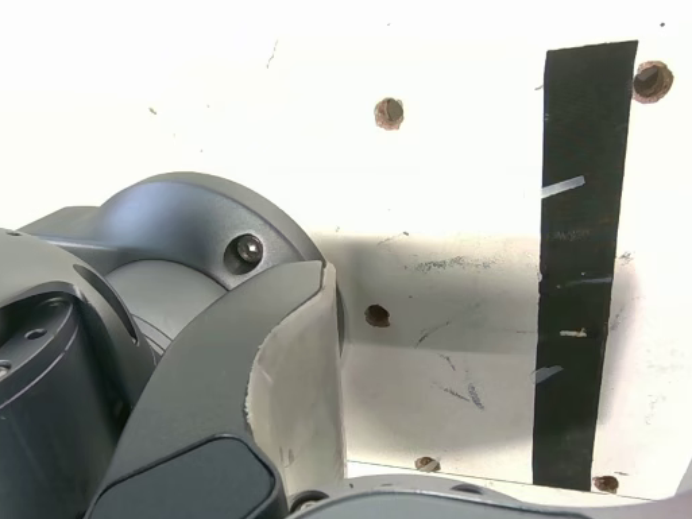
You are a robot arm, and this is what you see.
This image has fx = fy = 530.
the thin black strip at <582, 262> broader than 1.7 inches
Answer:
No
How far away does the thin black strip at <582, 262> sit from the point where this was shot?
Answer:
Approximately 15.4 centimetres
